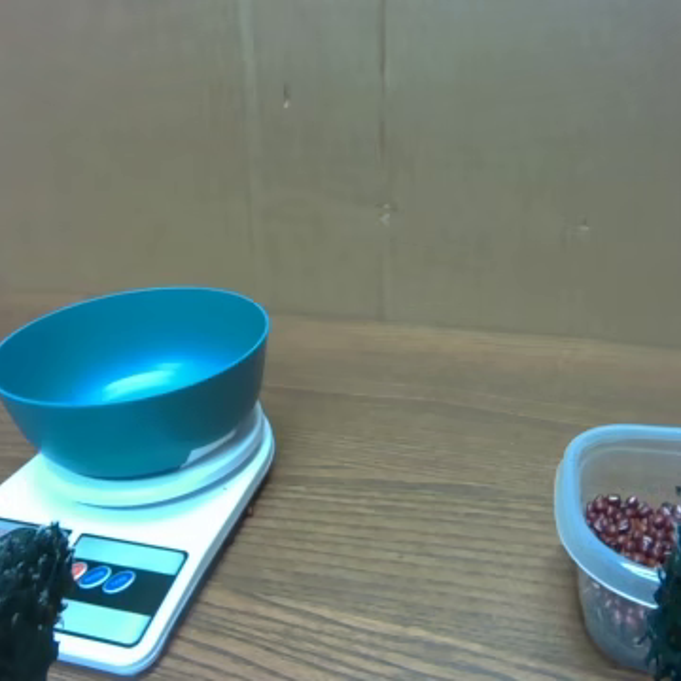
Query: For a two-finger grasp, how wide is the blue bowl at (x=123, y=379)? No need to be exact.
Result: Maybe 139mm.
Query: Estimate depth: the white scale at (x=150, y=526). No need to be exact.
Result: Roughly 341mm from the viewpoint.
